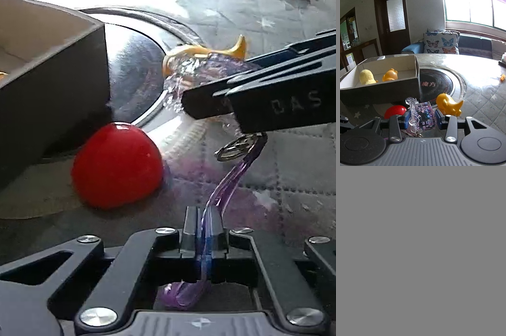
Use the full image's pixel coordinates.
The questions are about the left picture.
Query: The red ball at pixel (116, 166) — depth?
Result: 202mm
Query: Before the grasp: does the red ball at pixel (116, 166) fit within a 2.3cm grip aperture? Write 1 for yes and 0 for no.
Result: 0
